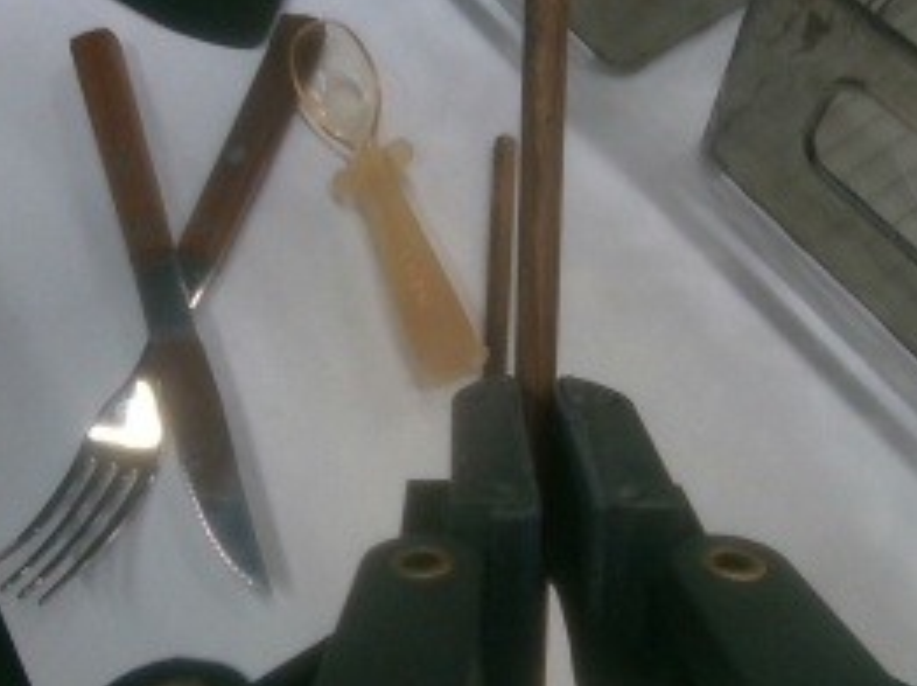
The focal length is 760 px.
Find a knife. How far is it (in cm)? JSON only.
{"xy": [166, 267], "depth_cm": 22.9}
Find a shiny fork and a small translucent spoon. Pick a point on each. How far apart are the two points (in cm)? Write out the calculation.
Shiny fork: pixel (78, 519), depth ≈ 20.7 cm
Small translucent spoon: pixel (337, 85), depth ≈ 25.8 cm
Offset across the image ≈ 15.2 cm
Depth offset = 25.8 - 20.7 = 5.1 cm
Distance = √(offset across the image² + depth offset²) = √(15.2² + 5.1²) = 16.0 cm
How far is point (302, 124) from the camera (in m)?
0.253
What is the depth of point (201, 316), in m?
0.228
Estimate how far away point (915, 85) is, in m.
0.160
